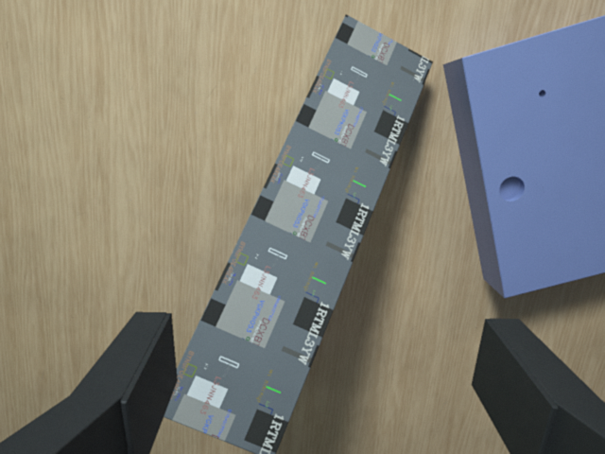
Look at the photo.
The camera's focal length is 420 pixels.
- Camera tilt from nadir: 15 deg
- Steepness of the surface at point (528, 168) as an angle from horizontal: 0 deg
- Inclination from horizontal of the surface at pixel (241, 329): 27 deg
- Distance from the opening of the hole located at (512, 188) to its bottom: 5 mm
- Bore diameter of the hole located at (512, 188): 16 mm
